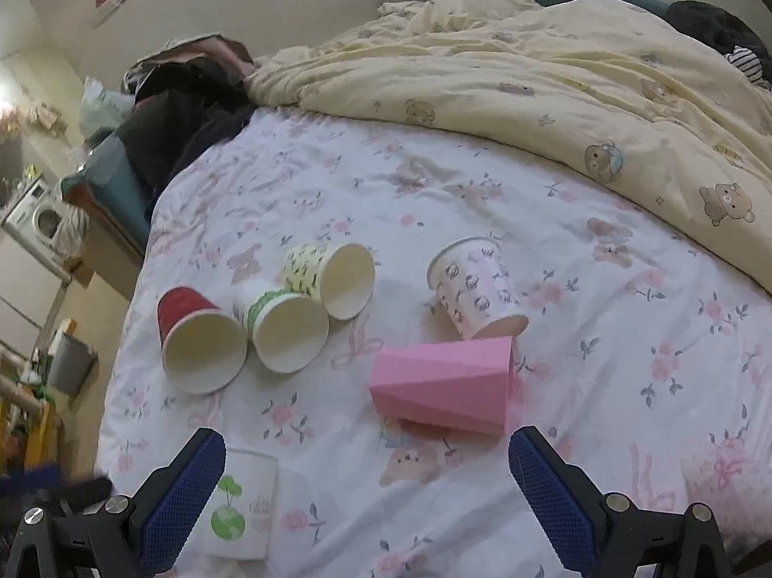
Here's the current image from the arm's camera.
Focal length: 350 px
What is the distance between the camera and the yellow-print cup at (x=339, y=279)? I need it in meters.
0.308 meters
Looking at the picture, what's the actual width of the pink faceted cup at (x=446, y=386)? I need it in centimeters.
5.8 centimeters
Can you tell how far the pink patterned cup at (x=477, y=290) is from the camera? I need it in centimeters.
24.2 centimeters
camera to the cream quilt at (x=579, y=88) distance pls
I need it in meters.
0.349 meters
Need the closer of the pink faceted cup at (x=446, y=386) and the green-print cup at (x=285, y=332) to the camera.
the pink faceted cup
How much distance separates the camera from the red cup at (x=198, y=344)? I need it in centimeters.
30.2 centimeters
